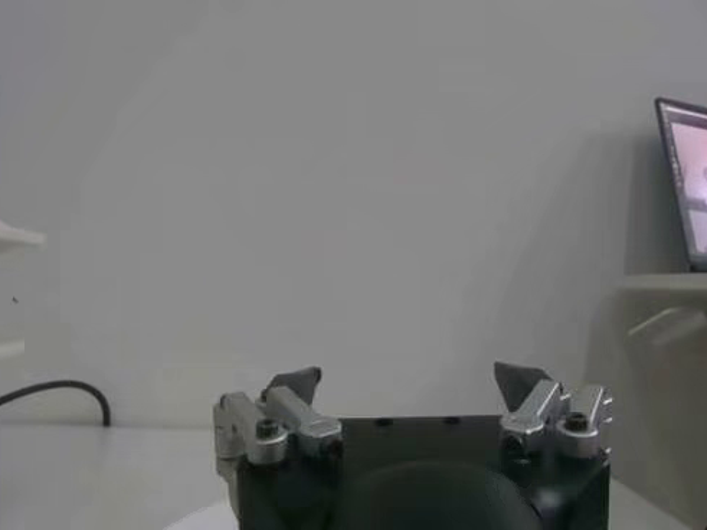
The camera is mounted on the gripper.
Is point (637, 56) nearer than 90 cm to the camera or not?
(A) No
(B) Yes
B
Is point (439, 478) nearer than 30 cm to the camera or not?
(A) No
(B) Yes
B
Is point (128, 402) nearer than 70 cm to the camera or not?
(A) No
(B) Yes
B
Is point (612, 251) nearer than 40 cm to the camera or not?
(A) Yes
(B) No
B
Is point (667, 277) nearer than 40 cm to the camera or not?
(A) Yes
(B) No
B
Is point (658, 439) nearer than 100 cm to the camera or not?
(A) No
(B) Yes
B
